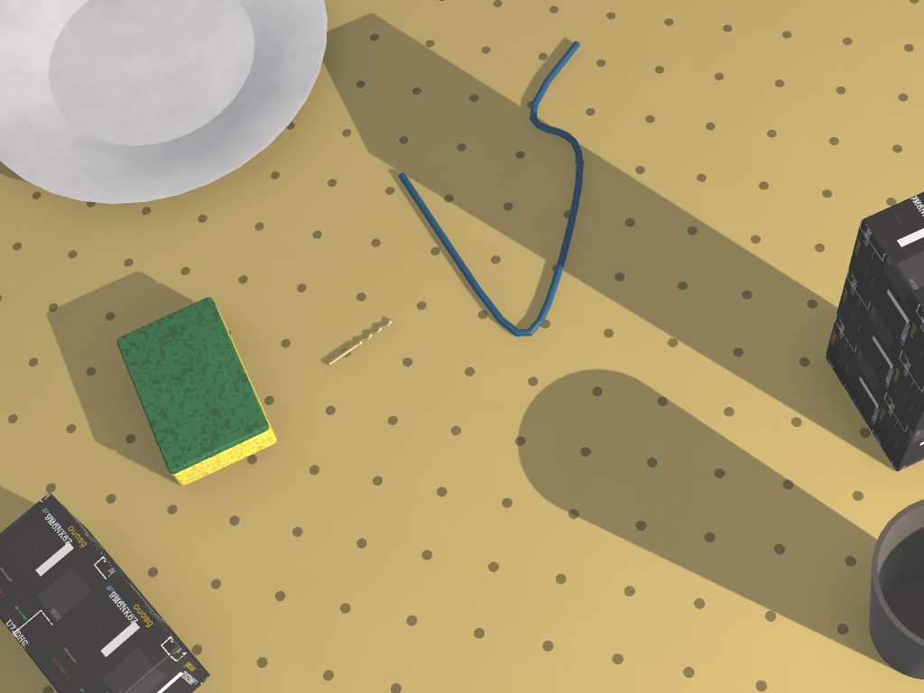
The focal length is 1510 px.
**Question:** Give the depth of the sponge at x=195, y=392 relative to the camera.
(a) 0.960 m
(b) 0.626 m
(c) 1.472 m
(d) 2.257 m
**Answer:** a

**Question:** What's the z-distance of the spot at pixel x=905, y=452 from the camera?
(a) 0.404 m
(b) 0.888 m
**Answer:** b

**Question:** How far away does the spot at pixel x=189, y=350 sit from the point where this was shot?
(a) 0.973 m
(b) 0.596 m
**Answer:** a

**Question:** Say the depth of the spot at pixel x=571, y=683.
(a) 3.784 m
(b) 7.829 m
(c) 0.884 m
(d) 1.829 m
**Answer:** c

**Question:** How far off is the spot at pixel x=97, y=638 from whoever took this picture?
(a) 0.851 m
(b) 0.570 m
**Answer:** a

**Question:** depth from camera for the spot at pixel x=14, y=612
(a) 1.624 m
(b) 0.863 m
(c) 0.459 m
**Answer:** b

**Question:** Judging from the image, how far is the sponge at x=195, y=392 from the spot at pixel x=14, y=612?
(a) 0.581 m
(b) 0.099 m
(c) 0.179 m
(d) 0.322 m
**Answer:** c

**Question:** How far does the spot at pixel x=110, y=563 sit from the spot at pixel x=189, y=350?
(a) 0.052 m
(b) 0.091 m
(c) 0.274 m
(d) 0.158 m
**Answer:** d

